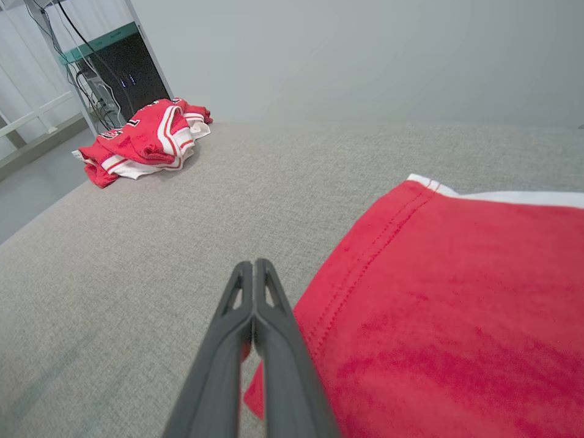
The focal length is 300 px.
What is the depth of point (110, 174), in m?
0.418
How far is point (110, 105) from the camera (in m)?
1.606
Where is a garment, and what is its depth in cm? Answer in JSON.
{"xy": [144, 148], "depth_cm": 34.4}
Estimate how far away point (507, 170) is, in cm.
21.4
